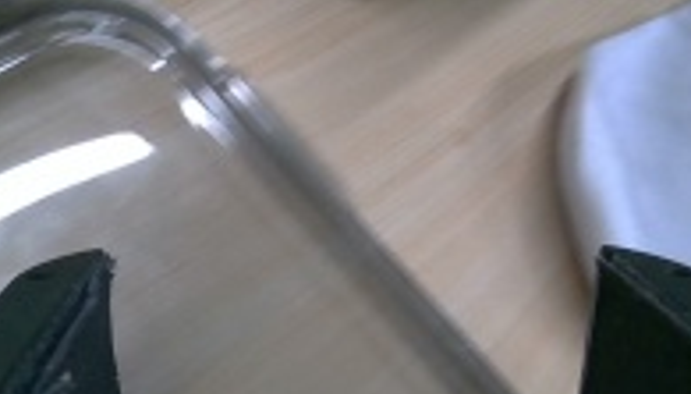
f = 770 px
Find the depth of the spot at pixel (193,257). (in mm) Number only.
=> 148
What's the depth of the spot at pixel (62,30) in this frame? (in mm) Number only.
=> 156
Give me the direct distance from the spot at pixel (200,221) to the spot at pixel (33,338). (in mm) Number only.
=> 79
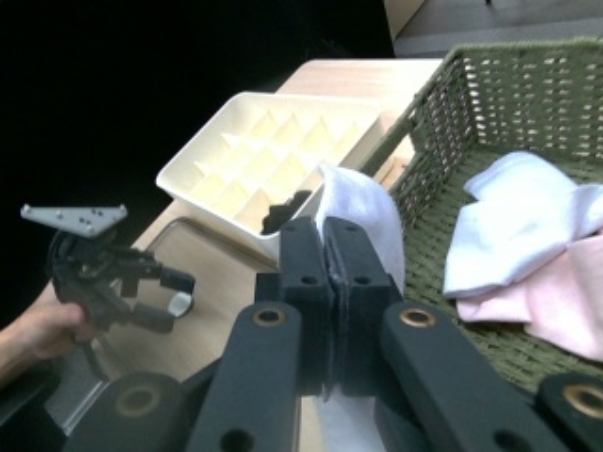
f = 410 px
Find the depth of the spot at pixel (159,83). (in mm) Number only.
=> 1347
What's the depth of the cream divided organizer at (213,170) in this frame? (in mm) Number only.
=> 578
Give me the direct distance from the pink cloth at (586,292) to the spot at pixel (298,351). (in mm) Number only.
=> 289
